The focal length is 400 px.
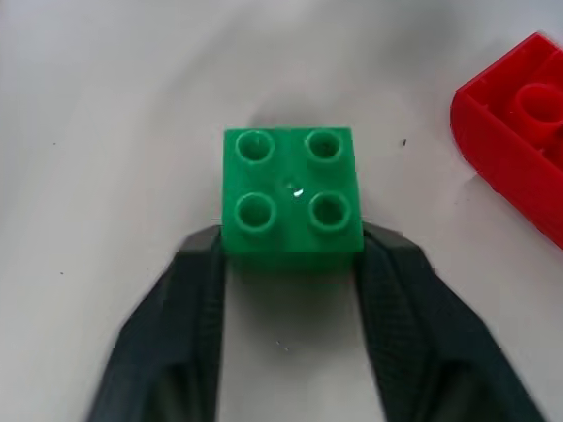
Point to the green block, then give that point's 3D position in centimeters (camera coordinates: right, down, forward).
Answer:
(292, 190), at (0.2, -0.5, 8.7)

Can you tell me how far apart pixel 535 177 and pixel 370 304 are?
55 mm

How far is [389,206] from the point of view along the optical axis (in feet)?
0.366

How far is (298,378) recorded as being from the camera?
0.091 meters

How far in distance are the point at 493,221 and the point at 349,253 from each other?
0.175 feet

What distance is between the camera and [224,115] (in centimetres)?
12.6

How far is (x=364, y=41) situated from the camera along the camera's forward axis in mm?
137

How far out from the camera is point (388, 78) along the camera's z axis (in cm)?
13.1

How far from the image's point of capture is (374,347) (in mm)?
79

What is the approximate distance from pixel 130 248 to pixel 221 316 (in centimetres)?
4.4

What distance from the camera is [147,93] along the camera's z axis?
0.130m

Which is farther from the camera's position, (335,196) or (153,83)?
(153,83)

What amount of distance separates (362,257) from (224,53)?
9.1 centimetres

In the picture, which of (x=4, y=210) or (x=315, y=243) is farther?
(x=4, y=210)

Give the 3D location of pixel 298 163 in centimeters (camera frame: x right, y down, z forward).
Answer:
(0.4, -1.1, 8.9)

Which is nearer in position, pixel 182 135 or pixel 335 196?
pixel 335 196

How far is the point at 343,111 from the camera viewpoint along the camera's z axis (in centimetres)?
12.6

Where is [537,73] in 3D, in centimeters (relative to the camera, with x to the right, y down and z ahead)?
(6.9, -3.7, 10.6)
